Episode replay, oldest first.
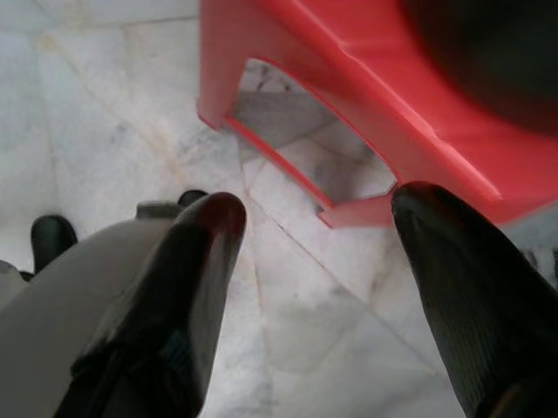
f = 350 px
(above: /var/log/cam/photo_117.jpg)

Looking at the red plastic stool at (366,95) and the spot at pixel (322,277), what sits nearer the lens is the red plastic stool at (366,95).
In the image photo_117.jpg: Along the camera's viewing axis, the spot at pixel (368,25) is eight inches out.
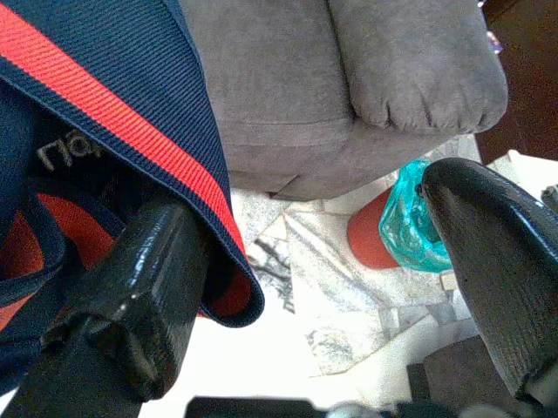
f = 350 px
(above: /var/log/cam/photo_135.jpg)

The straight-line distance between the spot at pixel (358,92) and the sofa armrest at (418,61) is four inches.
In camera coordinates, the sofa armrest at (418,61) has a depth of twenty-two inches.
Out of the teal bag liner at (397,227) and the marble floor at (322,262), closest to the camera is the teal bag liner.
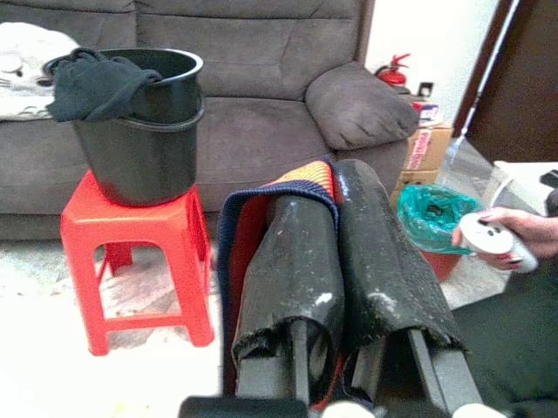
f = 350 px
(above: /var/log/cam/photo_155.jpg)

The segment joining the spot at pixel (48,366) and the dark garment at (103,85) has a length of thirty-one inches.
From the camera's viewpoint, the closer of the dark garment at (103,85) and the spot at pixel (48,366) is the dark garment at (103,85).
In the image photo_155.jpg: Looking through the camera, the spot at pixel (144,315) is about thirty-six inches away.
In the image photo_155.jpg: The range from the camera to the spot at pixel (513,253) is twenty-two inches.
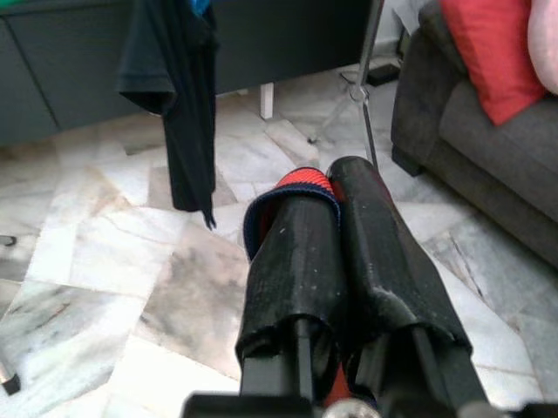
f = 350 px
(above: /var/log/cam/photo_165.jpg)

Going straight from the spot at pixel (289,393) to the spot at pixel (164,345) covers thirty-four inches.
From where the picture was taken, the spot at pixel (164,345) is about thirty-three inches away.
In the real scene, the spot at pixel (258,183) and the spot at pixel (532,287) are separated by thirty-four inches, point to point.
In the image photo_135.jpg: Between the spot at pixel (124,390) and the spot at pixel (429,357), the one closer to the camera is the spot at pixel (124,390).
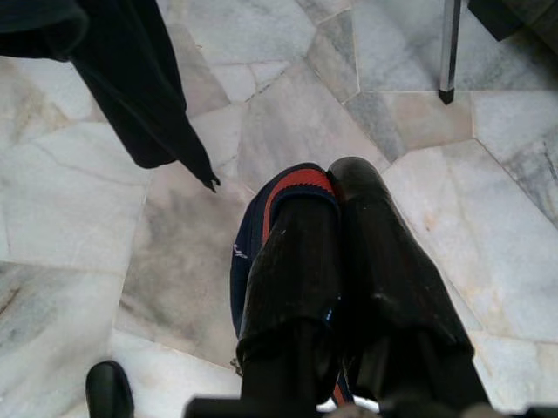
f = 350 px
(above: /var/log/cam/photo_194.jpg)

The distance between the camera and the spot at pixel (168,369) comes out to twenty-five inches.
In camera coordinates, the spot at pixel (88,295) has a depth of twenty-six inches.
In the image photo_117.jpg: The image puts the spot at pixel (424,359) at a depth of twenty-eight inches.
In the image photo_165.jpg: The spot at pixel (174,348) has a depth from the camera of thirty-two inches.
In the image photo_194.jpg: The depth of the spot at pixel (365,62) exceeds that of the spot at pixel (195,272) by five inches.
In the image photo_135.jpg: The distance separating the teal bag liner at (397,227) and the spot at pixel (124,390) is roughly thirty-three inches.
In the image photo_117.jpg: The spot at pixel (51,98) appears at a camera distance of twenty-three inches.
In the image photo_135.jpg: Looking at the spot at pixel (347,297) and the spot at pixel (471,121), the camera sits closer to the spot at pixel (471,121).
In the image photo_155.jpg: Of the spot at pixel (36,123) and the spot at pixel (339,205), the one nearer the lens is the spot at pixel (339,205).
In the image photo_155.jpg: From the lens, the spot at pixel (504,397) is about seventeen inches away.
